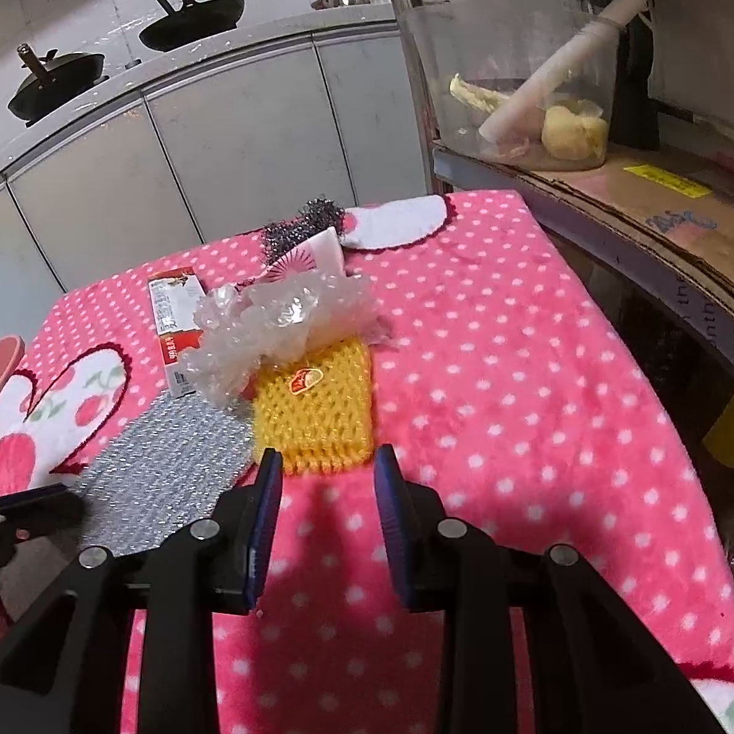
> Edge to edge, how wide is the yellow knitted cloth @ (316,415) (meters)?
0.056 meters
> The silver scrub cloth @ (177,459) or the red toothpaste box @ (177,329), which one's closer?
The silver scrub cloth is closer.
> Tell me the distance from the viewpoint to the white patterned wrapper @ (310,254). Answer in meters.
I'd estimate 0.220 meters.
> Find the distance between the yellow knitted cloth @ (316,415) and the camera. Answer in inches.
Depth: 6.5 inches.
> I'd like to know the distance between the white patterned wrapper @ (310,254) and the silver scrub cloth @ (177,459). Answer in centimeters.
My estimate is 13.8 centimeters.
